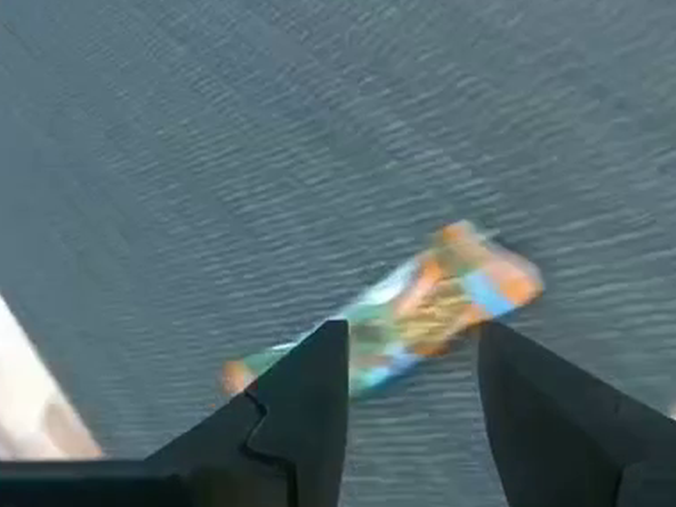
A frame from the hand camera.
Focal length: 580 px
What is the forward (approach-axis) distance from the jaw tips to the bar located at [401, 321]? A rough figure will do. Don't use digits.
ten centimetres

